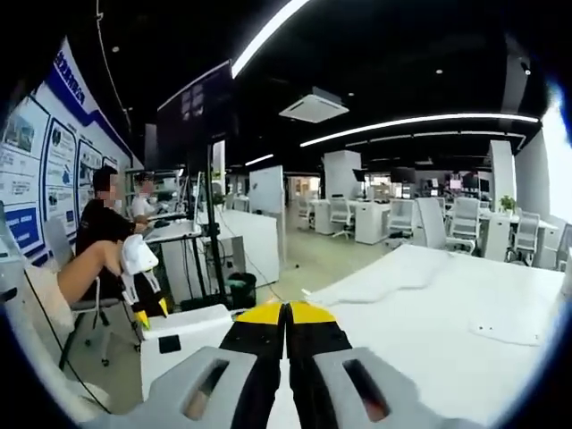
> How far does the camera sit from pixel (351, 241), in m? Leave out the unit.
3.5
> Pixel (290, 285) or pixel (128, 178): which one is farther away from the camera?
pixel (128, 178)
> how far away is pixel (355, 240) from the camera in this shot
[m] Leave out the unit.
3.6
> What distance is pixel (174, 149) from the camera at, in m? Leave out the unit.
0.8
